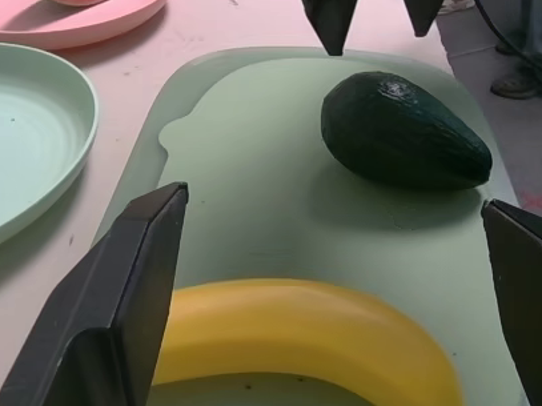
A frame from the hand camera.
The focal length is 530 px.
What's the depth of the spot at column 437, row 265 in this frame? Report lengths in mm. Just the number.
259

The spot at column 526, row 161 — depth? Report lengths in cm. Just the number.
158.3

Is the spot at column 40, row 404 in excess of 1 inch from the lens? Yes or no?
Yes

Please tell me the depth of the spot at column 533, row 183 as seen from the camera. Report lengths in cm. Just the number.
151.5

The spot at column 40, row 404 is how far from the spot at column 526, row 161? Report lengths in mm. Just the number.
1728

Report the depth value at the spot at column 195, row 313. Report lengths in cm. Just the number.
20.2

